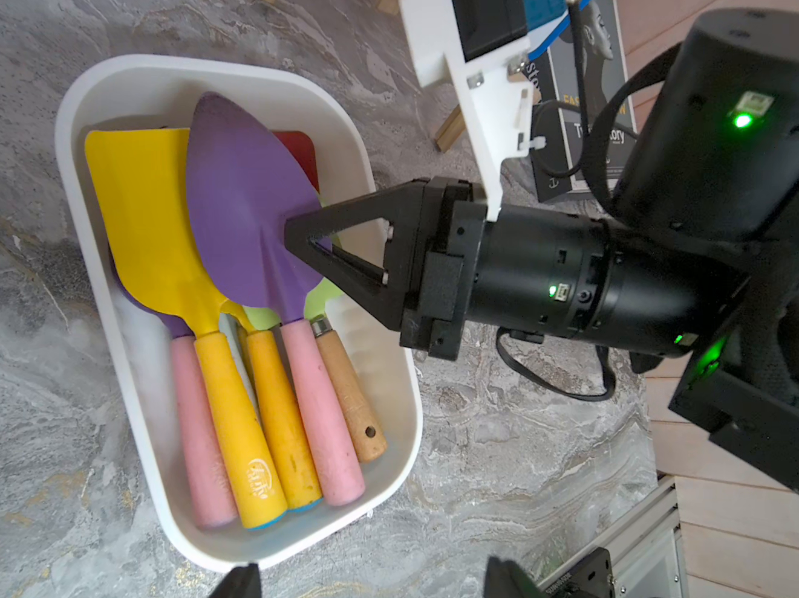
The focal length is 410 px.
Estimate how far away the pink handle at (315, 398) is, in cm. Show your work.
Real size ≈ 10.3 cm
Edges: (291, 322), (349, 503)
Size in the image = sqrt((349 - 291)^2 + (503 - 322)^2) = 190 px
Depth = focal length * real size / size in the image = 410 * 10.3 / 190 = 22.2 cm
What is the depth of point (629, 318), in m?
0.162
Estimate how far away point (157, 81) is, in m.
0.193
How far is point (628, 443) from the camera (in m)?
0.544
